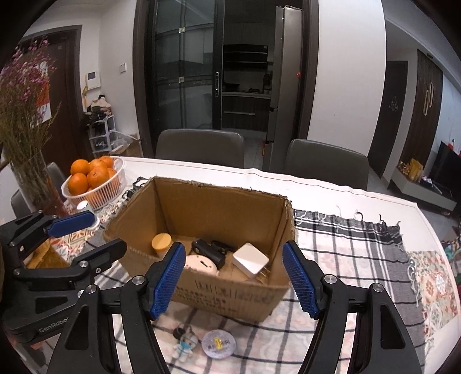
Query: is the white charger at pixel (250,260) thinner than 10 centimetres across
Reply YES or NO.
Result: YES.
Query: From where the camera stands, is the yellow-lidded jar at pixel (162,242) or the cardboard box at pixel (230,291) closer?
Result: The cardboard box.
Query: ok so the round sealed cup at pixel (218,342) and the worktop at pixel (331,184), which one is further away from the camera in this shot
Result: The worktop.
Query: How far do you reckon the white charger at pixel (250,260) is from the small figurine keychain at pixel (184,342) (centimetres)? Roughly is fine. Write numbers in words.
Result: Eighteen centimetres.
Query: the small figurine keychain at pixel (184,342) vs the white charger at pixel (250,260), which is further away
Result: The white charger.
